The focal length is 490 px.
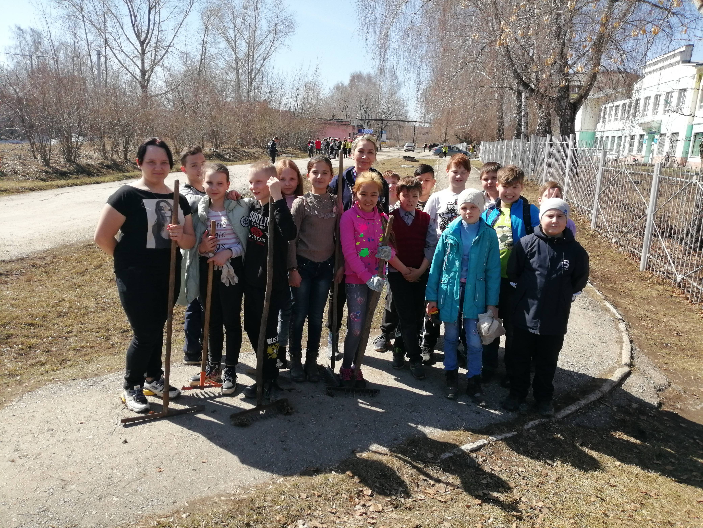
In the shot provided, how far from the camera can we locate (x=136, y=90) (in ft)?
92.4

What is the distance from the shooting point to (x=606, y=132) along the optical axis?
49656 millimetres

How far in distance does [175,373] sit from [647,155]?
101ft

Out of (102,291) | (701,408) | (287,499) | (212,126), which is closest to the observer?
(287,499)

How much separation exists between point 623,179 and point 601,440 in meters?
8.44

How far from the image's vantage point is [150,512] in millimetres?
2709

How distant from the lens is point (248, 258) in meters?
3.74

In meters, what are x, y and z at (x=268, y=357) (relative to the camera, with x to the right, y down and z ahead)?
(-0.65, 0.74, 3.86)

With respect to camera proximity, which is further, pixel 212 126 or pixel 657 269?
pixel 212 126

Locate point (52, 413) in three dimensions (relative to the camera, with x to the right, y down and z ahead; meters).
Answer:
(-2.17, 1.09, 3.55)

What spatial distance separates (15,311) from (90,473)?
11.7 feet

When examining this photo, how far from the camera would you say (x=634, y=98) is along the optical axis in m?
19.2

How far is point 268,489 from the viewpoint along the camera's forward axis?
2.96 m

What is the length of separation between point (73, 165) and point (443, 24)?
1421 cm

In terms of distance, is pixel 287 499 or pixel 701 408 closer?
pixel 287 499

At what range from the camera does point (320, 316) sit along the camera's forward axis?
4180 millimetres

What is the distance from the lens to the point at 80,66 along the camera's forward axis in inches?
944

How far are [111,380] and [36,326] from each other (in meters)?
1.85

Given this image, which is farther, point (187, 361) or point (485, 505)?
point (187, 361)

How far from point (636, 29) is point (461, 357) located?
9.86 m

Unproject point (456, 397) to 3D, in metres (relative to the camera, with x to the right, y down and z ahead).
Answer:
(0.89, 1.13, 4.14)

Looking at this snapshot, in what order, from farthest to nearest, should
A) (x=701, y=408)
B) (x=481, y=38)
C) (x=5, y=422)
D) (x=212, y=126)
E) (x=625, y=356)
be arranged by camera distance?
(x=212, y=126)
(x=481, y=38)
(x=625, y=356)
(x=701, y=408)
(x=5, y=422)

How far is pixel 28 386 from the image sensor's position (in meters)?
3.96
